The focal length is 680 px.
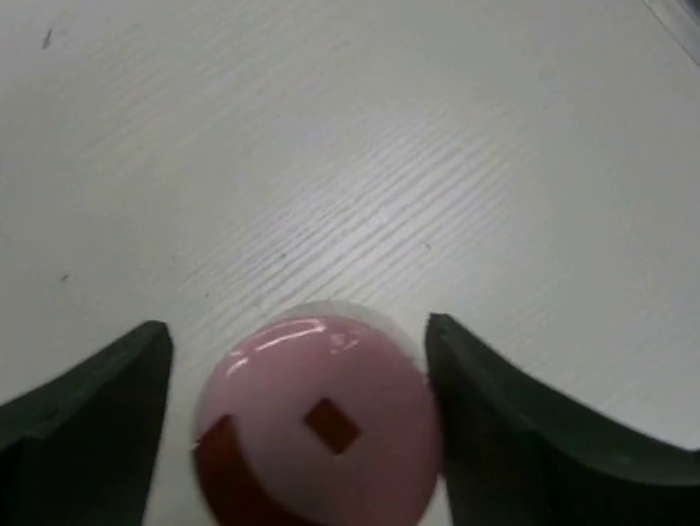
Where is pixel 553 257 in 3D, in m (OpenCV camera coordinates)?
(0.071, -0.002, 0.237)

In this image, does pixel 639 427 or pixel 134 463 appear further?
pixel 639 427

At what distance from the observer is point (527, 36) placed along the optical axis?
0.811ft

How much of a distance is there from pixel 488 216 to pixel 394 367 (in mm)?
126

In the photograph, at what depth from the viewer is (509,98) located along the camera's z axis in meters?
0.244

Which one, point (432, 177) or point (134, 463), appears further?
point (432, 177)

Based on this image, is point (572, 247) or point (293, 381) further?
point (572, 247)

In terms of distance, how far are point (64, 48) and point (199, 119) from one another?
0.059 meters

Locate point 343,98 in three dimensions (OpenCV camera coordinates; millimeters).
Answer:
(-3, -60, 243)

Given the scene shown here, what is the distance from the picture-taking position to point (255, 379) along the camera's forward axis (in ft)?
0.407

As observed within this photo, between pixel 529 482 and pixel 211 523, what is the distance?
0.175 metres

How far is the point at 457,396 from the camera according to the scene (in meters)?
0.114

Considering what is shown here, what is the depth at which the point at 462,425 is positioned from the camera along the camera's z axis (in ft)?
0.361

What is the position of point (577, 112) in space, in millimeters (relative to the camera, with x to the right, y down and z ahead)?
(82, -54, 244)

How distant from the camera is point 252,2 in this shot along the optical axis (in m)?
0.247

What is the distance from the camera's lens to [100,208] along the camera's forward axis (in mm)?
236

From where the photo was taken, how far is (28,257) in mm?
234

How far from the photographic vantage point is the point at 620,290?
23.6 centimetres

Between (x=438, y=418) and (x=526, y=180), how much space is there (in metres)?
0.135

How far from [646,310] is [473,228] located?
0.214ft

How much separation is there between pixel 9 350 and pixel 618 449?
0.214 metres
